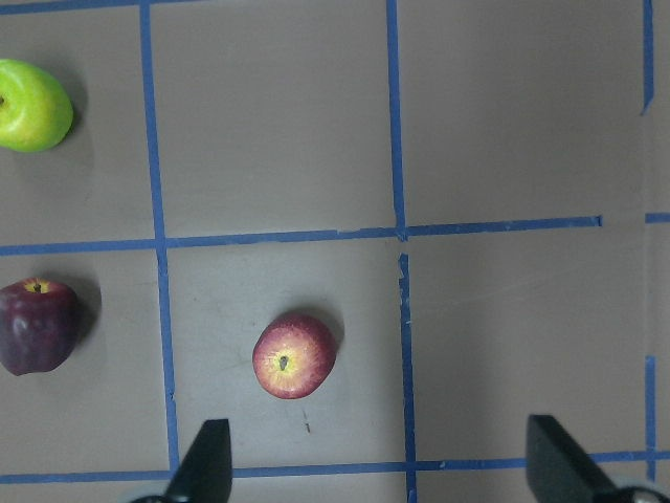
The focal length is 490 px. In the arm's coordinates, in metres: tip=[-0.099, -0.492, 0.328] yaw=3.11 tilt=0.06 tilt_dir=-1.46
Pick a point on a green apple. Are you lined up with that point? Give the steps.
Green apple: pixel (36, 107)
Spot straight below the gripper: (355, 293)
Error right in the picture ≈ -0.283 m
Error up in the picture ≈ 0.179 m
Picture right, in the arm's axes = (cos(yaw), sin(yaw)) = (cos(3.11), sin(3.11)) = (-1.000, 0.032)
Picture up, in the arm's axes = (-sin(yaw), cos(yaw)) = (-0.032, -1.000)
Move = error right × picture right + error up × picture up = -0.283 × (-1.000, 0.032) + 0.179 × (-0.032, -1.000) = (0.277, -0.188) m
Goal = tip + move = (-0.099, -0.492) + (0.277, -0.188) = (0.178, -0.680) m
Distance to move = √(0.277² + (-0.188)²) = 0.335 m
Lined up (within 0.02 m)? 0.335 ≥ 0.02, so no
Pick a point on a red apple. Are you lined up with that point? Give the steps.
Red apple: pixel (296, 348)
Spot straight below the gripper: (355, 293)
Error right in the picture ≈ -0.054 m
Error up in the picture ≈ -0.039 m
Picture right, in the arm's axes = (cos(yaw), sin(yaw)) = (cos(3.11), sin(3.11)) = (-1.000, 0.032)
Picture up, in the arm's axes = (-sin(yaw), cos(yaw)) = (-0.032, -1.000)
Move = error right × picture right + error up × picture up = -0.054 × (-1.000, 0.032) + (-0.039) × (-0.032, -1.000) = (0.055, 0.037) m
Goal = tip + move = (-0.099, -0.492) + (0.055, 0.037) = (-0.044, -0.455) m
Distance to move = √(0.055² + 0.037²) = 0.066 m
Lined up (within 0.02 m)? 0.066 ≥ 0.02, so no
